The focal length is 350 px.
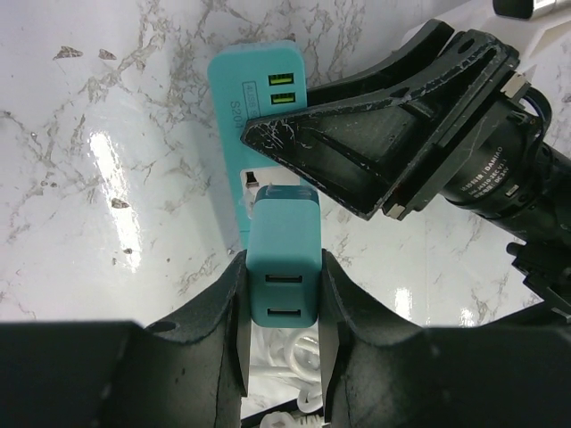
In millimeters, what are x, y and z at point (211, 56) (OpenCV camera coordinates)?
(-50, -101, 220)

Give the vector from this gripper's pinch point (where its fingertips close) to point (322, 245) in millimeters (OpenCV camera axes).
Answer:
(28, 6, 137)

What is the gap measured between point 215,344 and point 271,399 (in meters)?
0.29

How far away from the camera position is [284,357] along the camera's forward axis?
0.29m

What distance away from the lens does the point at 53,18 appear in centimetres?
19.0

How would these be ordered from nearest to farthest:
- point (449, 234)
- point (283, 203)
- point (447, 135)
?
1. point (283, 203)
2. point (447, 135)
3. point (449, 234)

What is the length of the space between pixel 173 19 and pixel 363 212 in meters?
0.16

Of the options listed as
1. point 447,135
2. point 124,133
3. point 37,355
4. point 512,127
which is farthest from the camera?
point 124,133

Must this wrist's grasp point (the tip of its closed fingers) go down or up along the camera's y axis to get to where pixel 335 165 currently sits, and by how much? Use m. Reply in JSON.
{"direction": "up", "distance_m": 0.045}

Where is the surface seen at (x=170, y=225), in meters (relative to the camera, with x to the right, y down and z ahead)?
(-0.083, 0.007, 0.243)

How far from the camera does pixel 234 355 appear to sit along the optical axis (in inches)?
3.13

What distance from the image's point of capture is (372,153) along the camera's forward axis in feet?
0.60

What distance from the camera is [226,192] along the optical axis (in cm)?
24.9

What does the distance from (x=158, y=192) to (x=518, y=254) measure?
0.26 m

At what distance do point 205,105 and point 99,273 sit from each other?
0.14m

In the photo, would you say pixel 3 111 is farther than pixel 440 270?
No

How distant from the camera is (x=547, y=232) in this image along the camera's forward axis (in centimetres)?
21.0

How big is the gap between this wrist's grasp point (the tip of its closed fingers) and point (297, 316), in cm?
2.7

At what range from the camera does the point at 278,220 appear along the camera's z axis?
0.428ft

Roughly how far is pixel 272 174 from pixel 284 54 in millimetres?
63

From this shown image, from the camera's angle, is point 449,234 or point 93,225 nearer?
point 93,225

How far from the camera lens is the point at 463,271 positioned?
347 millimetres

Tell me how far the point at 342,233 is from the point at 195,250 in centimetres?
11.7

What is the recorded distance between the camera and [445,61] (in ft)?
0.52

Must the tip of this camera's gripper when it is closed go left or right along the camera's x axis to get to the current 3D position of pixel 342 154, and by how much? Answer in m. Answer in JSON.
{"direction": "right", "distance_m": 0.028}

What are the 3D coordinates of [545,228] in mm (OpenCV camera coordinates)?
(153, 8, 208)
